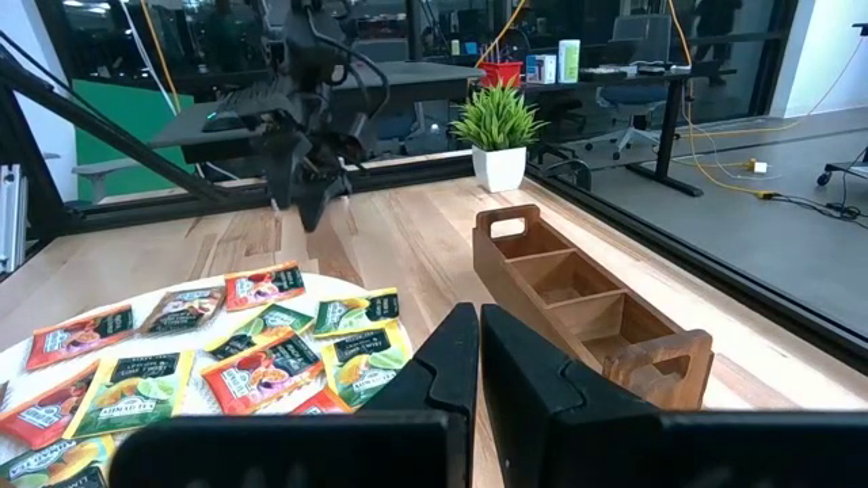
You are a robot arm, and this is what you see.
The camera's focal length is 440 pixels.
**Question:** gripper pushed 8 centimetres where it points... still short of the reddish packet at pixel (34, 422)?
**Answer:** yes

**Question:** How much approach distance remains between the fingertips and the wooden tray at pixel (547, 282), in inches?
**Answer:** 10.8 inches

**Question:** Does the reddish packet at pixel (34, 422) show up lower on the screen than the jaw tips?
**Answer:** yes

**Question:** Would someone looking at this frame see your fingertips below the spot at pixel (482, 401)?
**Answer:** no

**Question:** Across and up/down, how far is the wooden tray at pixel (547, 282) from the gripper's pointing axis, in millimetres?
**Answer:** right by 87 millimetres, down by 119 millimetres

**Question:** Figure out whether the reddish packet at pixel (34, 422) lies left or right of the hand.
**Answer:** left

